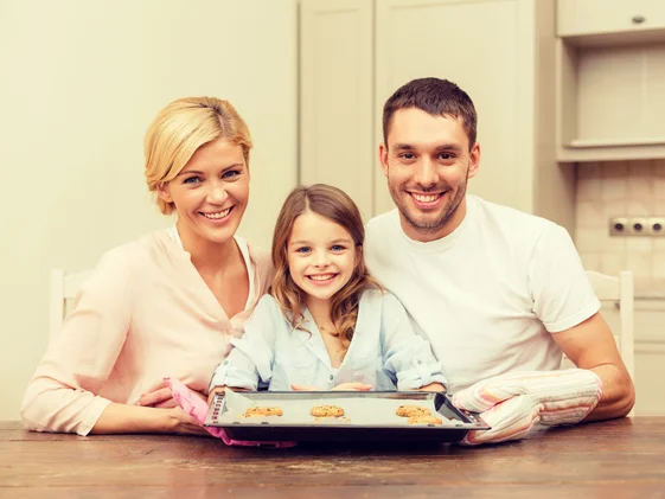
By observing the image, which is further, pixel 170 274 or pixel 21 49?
pixel 21 49

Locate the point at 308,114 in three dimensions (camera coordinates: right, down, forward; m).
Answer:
(-0.10, -0.55, 3.80)

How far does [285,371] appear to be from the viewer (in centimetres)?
175

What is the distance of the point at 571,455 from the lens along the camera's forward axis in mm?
1345

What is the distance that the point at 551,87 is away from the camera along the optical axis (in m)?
3.64

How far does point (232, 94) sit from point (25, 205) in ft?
3.75

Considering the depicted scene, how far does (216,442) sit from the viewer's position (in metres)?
1.45

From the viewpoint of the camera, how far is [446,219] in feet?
6.10

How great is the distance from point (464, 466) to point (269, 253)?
2.65ft

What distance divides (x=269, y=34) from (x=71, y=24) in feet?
4.13

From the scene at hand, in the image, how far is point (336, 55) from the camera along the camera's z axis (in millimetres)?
3756

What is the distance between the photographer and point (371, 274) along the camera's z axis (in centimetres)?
193

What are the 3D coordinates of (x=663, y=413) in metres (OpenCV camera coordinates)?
(1.20, 0.59, 3.38)

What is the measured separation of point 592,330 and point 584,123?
2404 mm

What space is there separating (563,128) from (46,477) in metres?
2.90

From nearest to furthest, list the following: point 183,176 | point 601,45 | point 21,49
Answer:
point 183,176, point 21,49, point 601,45

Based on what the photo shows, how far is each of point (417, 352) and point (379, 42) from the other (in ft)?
7.08

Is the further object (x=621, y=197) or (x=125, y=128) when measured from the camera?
(x=621, y=197)

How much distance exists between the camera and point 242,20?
3.45 metres

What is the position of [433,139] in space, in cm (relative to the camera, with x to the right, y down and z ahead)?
(20, -21, 182)

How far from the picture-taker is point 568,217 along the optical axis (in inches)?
154

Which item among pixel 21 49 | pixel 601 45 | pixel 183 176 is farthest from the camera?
pixel 601 45

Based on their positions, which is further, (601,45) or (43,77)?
(601,45)
